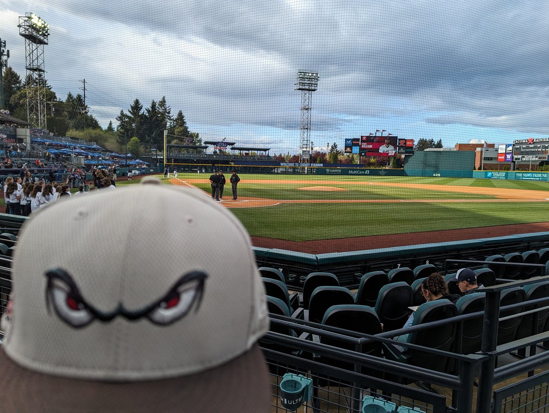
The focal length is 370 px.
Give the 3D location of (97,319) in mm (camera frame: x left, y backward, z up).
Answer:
(309, -647, -197)

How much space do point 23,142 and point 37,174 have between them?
19402 millimetres

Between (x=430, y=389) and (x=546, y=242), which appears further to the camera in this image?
(x=546, y=242)

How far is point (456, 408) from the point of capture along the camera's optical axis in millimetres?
2045

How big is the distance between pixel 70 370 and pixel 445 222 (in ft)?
51.3

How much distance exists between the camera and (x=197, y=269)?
27.1 inches

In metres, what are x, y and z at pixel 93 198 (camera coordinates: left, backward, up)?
(0.36, -0.73, 0.01)

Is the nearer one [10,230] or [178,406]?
[178,406]

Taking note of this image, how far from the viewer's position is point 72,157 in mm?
38250

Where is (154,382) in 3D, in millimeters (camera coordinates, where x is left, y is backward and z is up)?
(218, -675, -321)

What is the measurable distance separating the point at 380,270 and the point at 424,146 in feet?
192

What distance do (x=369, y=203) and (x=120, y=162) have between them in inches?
1355

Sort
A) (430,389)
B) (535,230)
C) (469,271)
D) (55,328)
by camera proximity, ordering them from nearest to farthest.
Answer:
(55,328) < (430,389) < (469,271) < (535,230)

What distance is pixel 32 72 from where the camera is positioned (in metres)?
31.1

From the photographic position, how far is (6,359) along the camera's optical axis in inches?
30.7

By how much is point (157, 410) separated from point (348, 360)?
4.87 feet

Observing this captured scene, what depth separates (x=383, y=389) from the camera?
206 cm

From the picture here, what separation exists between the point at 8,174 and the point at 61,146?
2239 centimetres

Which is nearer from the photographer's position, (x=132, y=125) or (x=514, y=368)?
(x=514, y=368)

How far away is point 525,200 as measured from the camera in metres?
22.7

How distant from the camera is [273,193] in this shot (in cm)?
2278

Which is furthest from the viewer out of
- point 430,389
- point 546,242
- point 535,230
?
point 535,230

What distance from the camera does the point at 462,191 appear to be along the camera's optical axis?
2788 cm
